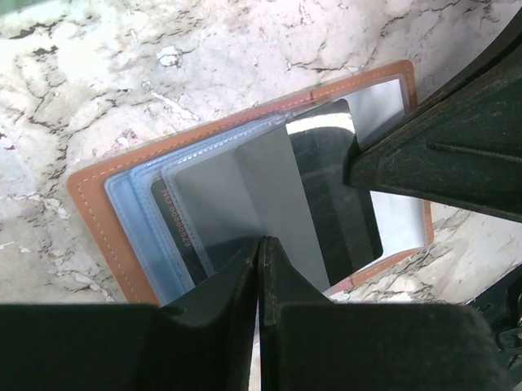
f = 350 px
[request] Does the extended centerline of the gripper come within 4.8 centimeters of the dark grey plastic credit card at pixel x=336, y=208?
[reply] yes
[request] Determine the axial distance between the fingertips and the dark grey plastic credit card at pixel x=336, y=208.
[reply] 23 millimeters
